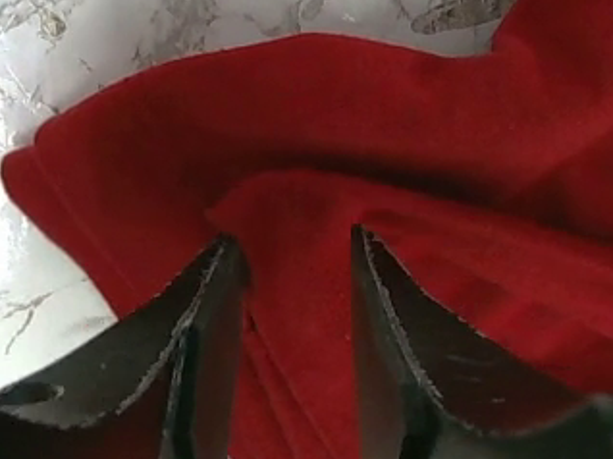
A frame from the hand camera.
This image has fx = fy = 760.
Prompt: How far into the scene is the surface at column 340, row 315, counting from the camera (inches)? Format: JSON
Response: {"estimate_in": 6.9}

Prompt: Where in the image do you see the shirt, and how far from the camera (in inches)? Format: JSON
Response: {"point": [598, 116], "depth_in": 5.8}

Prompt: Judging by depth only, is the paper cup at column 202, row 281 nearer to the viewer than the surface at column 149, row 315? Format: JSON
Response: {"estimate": null}

